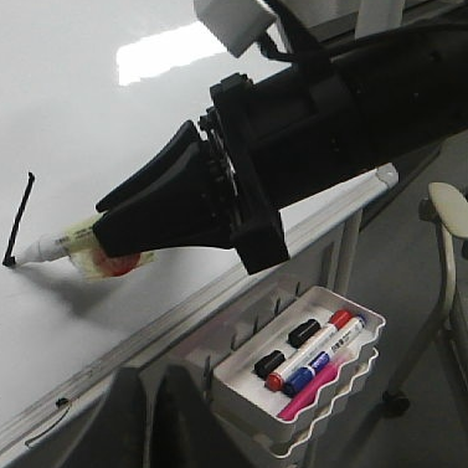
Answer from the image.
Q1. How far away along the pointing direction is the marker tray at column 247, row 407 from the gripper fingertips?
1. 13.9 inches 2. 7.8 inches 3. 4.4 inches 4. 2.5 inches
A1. 1. 13.9 inches

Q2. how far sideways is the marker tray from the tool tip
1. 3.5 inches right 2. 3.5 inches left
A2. 1. 3.5 inches right

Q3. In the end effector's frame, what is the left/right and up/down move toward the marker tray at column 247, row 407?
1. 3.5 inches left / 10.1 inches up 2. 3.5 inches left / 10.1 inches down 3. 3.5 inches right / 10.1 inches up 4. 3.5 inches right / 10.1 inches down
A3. 4. 3.5 inches right / 10.1 inches down

